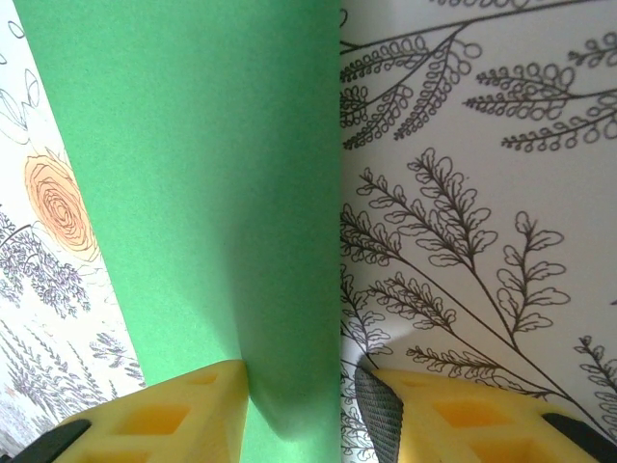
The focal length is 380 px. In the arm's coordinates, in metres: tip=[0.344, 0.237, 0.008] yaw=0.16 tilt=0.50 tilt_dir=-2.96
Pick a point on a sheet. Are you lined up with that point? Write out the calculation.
Sheet: pixel (194, 194)
Going straight down, the gripper lands at: (316, 374)
Error right in the picture ≈ -0.031 m
Error up in the picture ≈ 0.042 m
Picture right, in the arm's axes = (cos(yaw), sin(yaw)) = (cos(0.16), sin(0.16)) = (0.987, 0.159)
Picture up, in the arm's axes = (-sin(yaw), cos(yaw)) = (-0.159, 0.987)
Move = error right * picture right + error up * picture up = -0.031 * (0.987, 0.159) + 0.042 * (-0.159, 0.987) = (-0.037, 0.037) m
Goal = tip + move = (0.344, 0.237) + (-0.037, 0.037) = (0.307, 0.274) m
Distance to move = sqrt((-0.037)^2 + 0.037^2) = 0.052 m
Lined up (within 0.02 m)? 0.052 >= 0.02, so no
